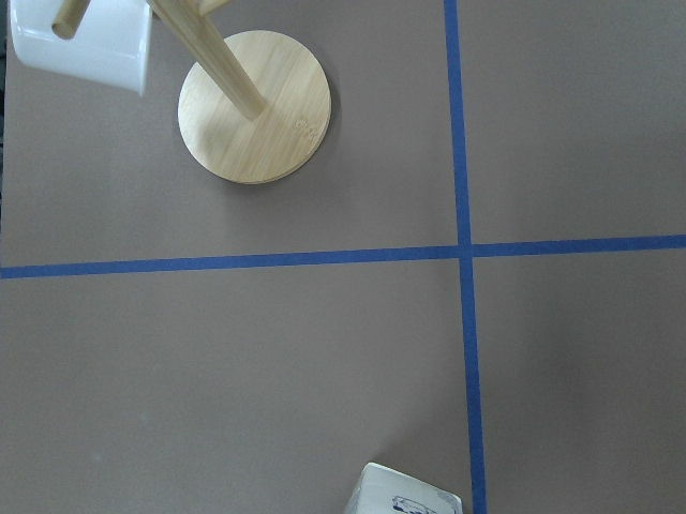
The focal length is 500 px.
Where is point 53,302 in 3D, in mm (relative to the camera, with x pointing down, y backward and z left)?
(36, -420, 245)

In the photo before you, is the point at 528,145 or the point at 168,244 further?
the point at 168,244

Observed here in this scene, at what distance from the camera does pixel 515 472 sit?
0.36 metres

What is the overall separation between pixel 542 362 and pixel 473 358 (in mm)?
50

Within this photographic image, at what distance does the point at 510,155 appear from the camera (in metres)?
0.39

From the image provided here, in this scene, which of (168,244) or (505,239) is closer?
(505,239)

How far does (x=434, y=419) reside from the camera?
0.37 metres

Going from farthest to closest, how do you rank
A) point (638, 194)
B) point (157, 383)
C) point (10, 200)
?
1. point (10, 200)
2. point (157, 383)
3. point (638, 194)

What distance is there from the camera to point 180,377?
0.40 metres

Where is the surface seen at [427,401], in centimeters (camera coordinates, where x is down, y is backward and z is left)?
(10.6, -37.5, -6.3)

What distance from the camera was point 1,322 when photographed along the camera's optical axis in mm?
424

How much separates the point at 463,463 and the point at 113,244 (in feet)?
1.08

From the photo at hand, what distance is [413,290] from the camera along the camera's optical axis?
0.38 meters

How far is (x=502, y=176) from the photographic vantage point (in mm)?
385

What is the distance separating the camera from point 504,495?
1.189ft

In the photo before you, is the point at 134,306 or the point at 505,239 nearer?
the point at 505,239

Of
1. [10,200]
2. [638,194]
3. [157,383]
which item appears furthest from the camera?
[10,200]

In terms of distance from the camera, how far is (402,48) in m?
0.40

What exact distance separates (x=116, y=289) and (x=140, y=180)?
0.09 m

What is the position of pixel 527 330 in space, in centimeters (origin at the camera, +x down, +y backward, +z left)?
(5.3, -37.1, -13.7)

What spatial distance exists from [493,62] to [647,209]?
0.16 meters

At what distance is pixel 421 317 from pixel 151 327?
0.716 ft

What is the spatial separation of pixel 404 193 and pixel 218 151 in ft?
0.50
